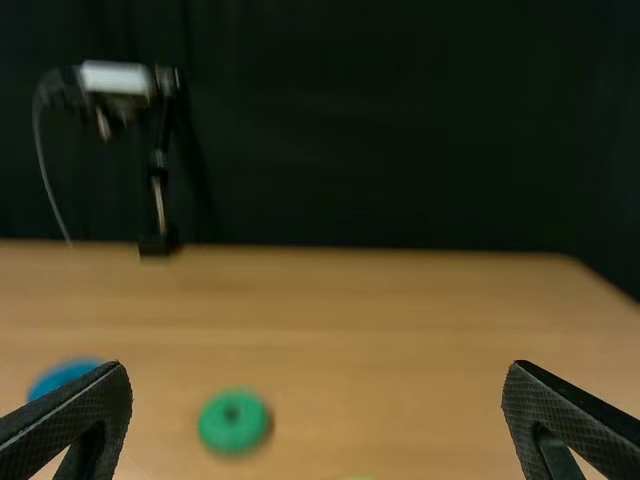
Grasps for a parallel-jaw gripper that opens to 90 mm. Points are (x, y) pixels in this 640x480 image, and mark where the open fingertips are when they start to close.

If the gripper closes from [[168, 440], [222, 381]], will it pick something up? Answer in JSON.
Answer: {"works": false, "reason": "misses"}

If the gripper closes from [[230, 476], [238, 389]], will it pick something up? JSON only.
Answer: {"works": true}

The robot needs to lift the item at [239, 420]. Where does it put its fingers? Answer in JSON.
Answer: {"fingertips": [[186, 436], [279, 420]]}

